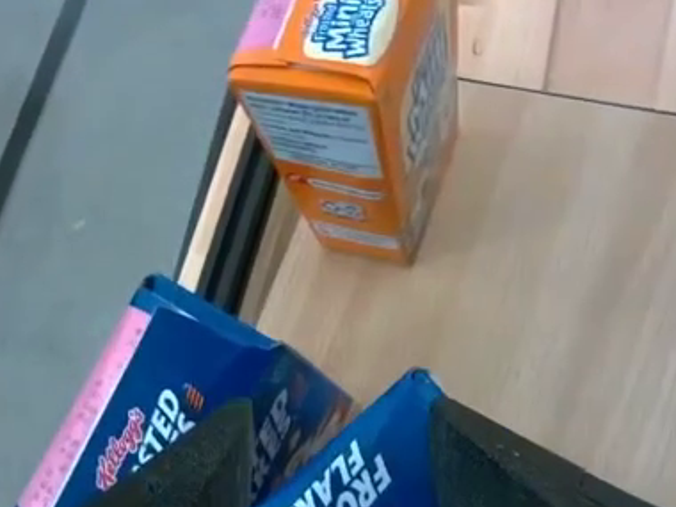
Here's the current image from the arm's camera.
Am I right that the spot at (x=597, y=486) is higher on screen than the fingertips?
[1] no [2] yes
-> 1
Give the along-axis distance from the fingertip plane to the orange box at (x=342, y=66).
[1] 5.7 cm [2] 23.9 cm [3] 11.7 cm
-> 1
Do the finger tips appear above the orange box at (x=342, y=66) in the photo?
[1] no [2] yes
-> 1
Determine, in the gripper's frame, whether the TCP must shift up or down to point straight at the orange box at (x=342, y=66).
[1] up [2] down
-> 1
